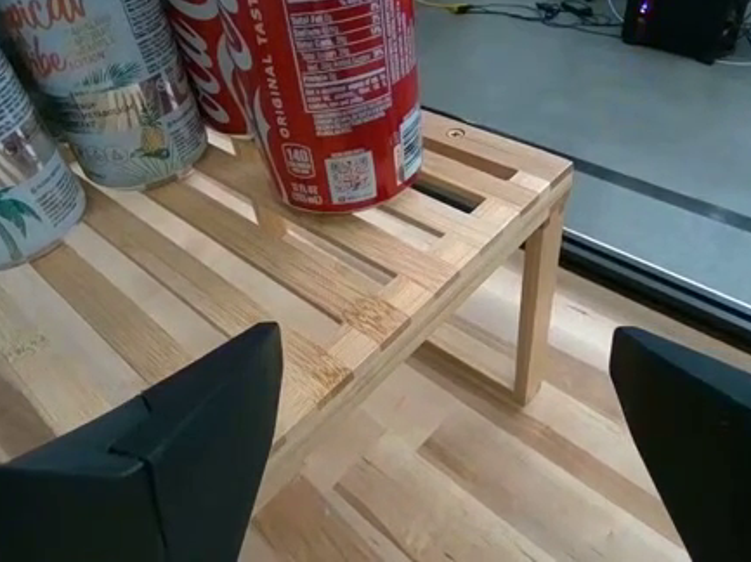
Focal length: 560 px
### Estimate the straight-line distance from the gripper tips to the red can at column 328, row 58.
The red can at column 328, row 58 is 4.3in away.

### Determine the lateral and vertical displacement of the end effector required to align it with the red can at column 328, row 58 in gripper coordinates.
The gripper should go 1.4in left and 2.0in up.

